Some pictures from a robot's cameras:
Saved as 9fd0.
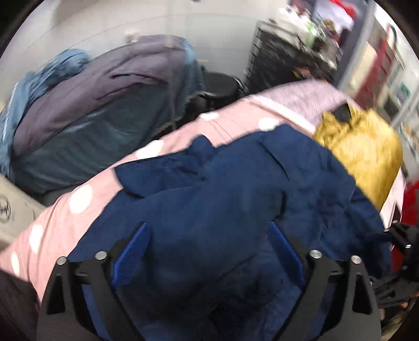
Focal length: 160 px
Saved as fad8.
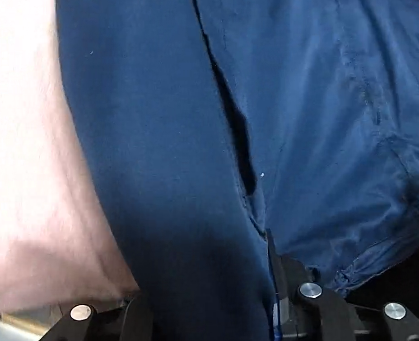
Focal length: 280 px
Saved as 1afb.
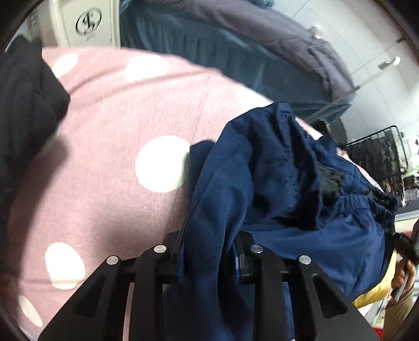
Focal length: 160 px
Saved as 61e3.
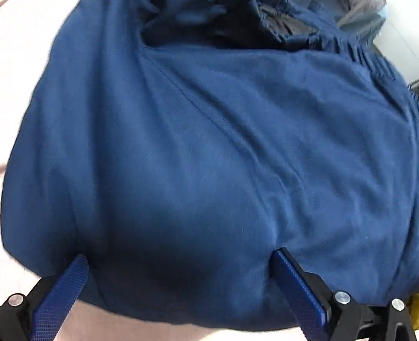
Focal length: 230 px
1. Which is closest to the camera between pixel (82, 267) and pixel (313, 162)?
pixel (82, 267)
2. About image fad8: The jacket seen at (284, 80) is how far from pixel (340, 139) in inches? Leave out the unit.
2.5
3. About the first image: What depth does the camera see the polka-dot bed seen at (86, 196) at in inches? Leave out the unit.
9.9
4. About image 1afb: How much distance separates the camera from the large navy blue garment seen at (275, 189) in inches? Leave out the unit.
4.4
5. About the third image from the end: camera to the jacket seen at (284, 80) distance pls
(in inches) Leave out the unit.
7.4
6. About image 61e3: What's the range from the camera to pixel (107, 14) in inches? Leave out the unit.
3.9
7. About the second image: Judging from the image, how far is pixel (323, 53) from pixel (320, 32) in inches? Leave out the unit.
0.9
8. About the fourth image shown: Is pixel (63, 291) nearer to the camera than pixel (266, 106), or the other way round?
pixel (63, 291)
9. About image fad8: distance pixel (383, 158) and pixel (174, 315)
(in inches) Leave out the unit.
8.6
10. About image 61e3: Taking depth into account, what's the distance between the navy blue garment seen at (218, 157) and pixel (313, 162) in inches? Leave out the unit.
2.3
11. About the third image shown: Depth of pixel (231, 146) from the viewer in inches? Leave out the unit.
4.4
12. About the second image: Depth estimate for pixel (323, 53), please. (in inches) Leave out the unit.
8.0
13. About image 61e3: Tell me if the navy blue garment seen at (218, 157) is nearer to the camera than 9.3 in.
yes
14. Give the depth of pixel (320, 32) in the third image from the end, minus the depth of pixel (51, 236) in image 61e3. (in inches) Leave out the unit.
4.5
